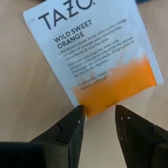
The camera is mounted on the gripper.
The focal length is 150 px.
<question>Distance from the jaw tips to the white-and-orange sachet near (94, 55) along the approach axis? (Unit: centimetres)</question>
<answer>0.5 centimeters</answer>
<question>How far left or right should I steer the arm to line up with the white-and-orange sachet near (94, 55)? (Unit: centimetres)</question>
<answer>Left 0.1 centimeters</answer>
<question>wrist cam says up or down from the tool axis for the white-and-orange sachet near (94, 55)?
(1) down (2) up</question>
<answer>(2) up</answer>
